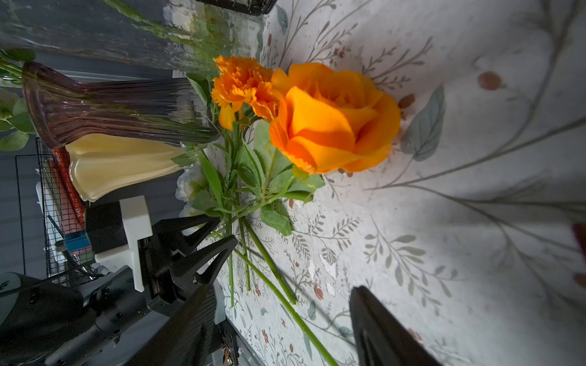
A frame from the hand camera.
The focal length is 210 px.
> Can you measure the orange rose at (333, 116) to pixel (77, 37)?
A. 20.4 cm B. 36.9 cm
A
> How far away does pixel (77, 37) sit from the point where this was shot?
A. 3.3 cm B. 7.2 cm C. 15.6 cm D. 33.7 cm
C
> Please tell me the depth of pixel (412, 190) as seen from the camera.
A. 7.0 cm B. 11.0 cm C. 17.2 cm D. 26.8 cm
B
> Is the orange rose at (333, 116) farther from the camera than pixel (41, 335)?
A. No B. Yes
A
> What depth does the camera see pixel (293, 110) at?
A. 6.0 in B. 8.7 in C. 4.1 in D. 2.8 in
C
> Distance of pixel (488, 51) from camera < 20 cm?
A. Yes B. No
A
